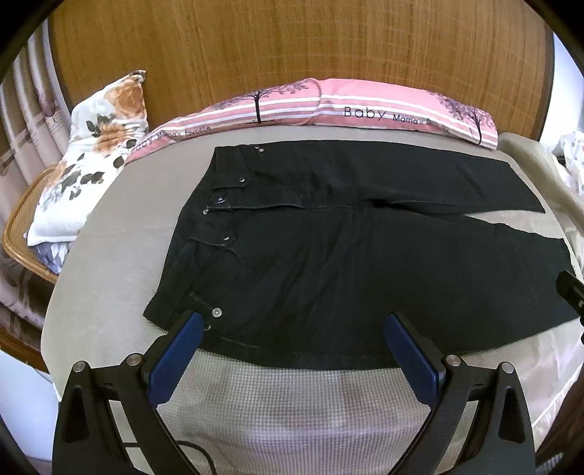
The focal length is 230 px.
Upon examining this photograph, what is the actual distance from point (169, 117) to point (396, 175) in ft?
2.352

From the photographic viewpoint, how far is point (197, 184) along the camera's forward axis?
364 mm

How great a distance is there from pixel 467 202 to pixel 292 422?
40.0 cm

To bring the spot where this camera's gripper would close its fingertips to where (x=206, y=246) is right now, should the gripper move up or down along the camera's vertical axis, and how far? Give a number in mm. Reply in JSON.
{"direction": "up", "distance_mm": 35}

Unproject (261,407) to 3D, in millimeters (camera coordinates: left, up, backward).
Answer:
(28, -145, -163)

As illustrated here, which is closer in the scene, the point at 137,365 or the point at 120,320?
the point at 137,365

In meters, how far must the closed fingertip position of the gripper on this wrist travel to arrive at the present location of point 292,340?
0.084

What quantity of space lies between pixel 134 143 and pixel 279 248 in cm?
65.7

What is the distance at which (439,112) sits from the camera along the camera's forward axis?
39.3 centimetres

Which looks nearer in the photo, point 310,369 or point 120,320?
point 310,369

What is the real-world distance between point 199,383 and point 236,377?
0.131 ft

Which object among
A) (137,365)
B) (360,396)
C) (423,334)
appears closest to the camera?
(137,365)

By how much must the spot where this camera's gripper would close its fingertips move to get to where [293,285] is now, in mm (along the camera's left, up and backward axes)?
(0, -5, -99)

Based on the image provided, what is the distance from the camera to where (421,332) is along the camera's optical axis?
0.627ft

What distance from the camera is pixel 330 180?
0.310 metres

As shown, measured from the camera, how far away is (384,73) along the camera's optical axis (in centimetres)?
46.4

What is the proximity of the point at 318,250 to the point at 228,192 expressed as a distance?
0.536ft

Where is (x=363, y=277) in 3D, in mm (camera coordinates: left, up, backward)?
(-76, -33, -232)

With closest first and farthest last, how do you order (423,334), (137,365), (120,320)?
(137,365), (423,334), (120,320)

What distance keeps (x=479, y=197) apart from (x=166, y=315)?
51.7 cm

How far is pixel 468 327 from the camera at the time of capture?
0.182 m

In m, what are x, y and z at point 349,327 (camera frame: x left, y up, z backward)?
(-0.054, -0.078, -0.201)

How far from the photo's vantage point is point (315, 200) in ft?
0.960

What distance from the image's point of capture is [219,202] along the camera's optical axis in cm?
30.3

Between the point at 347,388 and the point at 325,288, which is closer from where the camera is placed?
the point at 347,388

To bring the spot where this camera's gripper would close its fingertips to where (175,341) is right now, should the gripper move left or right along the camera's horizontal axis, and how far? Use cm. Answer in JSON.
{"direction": "left", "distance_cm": 5.0}

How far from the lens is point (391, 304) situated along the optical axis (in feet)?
0.693
